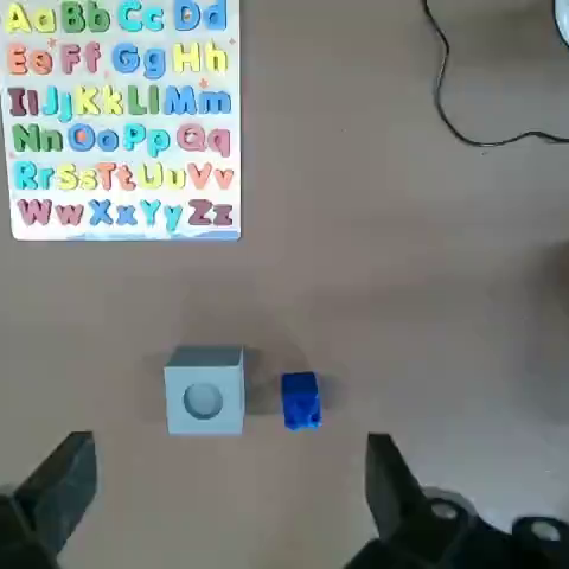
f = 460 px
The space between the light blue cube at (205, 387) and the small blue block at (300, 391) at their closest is 4.6 cm.
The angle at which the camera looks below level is 80 degrees.
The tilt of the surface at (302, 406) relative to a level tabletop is 49 degrees.
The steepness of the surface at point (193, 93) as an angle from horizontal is 0 degrees.
